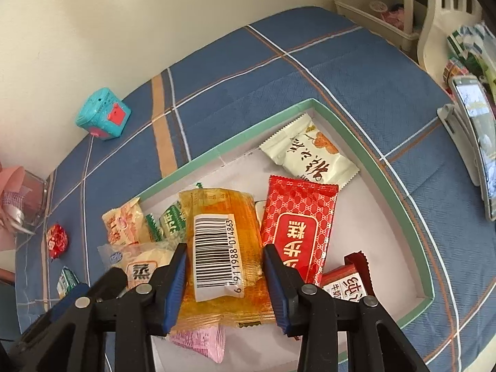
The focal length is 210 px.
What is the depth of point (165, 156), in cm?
29.1
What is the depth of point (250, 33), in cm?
33.6
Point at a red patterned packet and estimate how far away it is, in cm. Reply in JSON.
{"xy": [295, 225], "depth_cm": 15.4}
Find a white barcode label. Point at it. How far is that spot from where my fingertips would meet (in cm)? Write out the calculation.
Where the fingertips would meet: pixel (225, 251), depth ≈ 12.9 cm
White barcode label: pixel (220, 256), depth ≈ 10.3 cm
Forward = object depth - fingertip depth = 10.3 - 12.9 = -2.6 cm
Right of the fingertips ≈ -0.3 cm
Down from the fingertips ≈ -0.5 cm
Straight-line distance = √(forward² + right² + down²) = √((-2.6)² + (-0.3)² + (-0.5)²) = 2.7 cm
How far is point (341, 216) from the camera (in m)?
0.173
